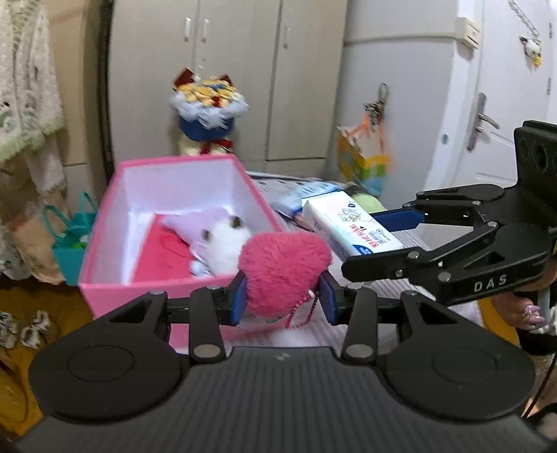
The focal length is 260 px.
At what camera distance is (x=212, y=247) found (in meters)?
0.323

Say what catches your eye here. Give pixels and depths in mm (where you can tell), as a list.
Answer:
- pink box (104, 251): 244 mm
- fuzzy pink heart plush (284, 269): 138 mm
- little pink bead chain (301, 310)

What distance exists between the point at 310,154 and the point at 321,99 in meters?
0.293

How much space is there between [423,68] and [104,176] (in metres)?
1.524

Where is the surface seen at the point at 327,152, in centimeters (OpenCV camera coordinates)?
(25.1, -33.5, 136.3)

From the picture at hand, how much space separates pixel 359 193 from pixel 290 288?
1.302 ft

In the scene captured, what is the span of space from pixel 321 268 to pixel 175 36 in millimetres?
1065

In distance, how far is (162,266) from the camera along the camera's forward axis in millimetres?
342

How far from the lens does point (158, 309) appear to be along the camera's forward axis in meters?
0.081

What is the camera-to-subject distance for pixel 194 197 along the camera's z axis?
1.517 ft

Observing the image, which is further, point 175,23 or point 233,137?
point 233,137

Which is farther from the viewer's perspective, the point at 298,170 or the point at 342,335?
the point at 298,170

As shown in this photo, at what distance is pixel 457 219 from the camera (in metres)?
0.177

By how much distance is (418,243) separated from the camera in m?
0.493

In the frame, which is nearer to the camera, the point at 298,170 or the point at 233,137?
the point at 233,137

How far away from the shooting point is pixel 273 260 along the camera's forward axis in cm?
14.0

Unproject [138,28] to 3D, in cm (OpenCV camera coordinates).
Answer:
(-55.2, -72.1, 69.8)

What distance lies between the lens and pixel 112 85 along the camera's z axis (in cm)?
77.5
